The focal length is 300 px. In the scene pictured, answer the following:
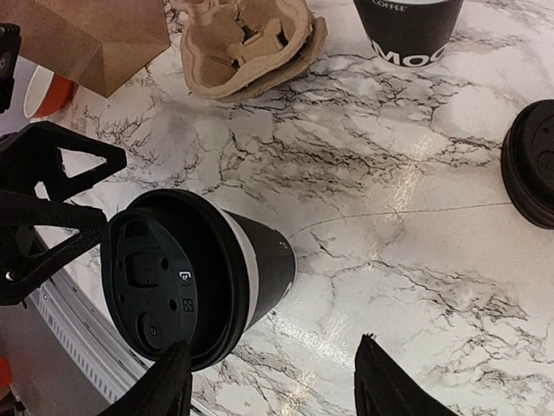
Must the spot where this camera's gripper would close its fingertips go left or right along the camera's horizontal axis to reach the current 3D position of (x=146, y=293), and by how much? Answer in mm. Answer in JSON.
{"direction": "left", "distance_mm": 55}

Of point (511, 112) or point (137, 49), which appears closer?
point (511, 112)

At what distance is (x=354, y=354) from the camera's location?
0.656ft

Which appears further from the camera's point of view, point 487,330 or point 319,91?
point 319,91

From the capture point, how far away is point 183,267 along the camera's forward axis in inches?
4.21

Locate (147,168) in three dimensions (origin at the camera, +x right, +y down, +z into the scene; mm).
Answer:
(-129, -39, 296)

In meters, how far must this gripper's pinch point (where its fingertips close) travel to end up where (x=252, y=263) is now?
0.044

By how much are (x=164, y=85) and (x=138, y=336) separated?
0.890 feet

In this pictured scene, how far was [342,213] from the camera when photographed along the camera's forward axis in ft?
0.706

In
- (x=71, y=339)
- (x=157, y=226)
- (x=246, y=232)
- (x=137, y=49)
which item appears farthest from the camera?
(x=71, y=339)

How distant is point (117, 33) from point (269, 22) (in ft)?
0.585

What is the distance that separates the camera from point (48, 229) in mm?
382

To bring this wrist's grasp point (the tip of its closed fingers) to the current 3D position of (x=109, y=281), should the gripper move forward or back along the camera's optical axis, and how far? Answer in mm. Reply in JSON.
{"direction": "forward", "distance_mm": 38}

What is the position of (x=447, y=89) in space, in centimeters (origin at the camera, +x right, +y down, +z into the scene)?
(13.7, -8.9, 19.0)

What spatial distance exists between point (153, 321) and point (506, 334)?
231mm

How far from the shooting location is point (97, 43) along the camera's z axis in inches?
10.56

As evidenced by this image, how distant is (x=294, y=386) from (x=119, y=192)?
0.269 metres

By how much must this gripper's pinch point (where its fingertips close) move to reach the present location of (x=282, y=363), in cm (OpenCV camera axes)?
(0.9, 7.6, 12.6)

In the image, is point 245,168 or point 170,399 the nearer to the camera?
point 170,399

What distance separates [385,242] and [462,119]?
11.1cm

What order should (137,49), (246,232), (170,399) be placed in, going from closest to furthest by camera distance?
(170,399) → (246,232) → (137,49)

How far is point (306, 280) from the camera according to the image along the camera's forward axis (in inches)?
8.66

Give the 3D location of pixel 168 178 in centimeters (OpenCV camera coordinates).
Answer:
(-10.0, -2.7, 28.3)

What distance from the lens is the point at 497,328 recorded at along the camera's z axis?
0.160 meters

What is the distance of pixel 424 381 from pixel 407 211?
131 mm

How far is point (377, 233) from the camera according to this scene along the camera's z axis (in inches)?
8.03

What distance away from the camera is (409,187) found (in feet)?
0.649
